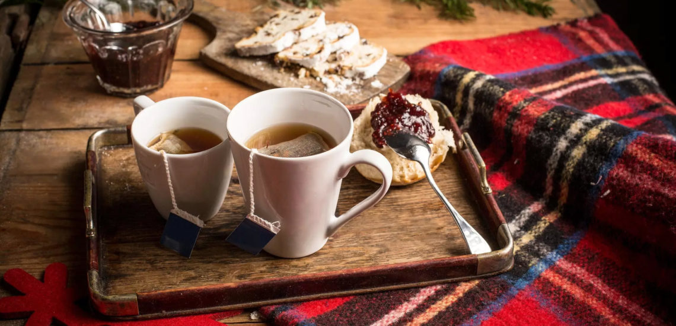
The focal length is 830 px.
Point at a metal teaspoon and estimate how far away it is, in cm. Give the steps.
Pixel: (423, 157)
Edge pixels: (398, 133), (483, 253)
Span in the image = √((483 − 398)² + (253 − 133)²) = 147 px
Physical span ≈ 12.4 cm
Distance = focal length × physical span / span in the image = 830 × 12.4 / 147 = 70.0 cm
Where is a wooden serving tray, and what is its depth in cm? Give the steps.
Pixel: (267, 277)
Edge pixels: (88, 250), (507, 230)
Span in the image = √((507 − 88)² + (250 − 230)²) = 419 px
Physical span ≈ 32.5 cm
Distance = focal length × physical span / span in the image = 830 × 32.5 / 419 = 64.4 cm
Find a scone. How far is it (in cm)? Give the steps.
Pixel: (399, 162)
Edge pixels: (350, 144), (454, 146)
Span in the image = √((454 − 350)² + (146 − 144)²) = 104 px
Physical span ≈ 9.2 cm
Distance = focal length × physical span / span in the image = 830 × 9.2 / 104 = 73.4 cm
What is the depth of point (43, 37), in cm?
95.0
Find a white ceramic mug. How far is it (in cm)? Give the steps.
Pixel: (300, 176)
Edge pixels: (277, 89), (322, 246)
Span in the image = √((322 − 277)² + (246 − 89)²) = 163 px
Physical span ≈ 12.0 cm
Distance = focal length × physical span / span in the image = 830 × 12.0 / 163 = 61.1 cm
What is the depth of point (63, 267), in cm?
64.4
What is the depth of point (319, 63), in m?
0.89
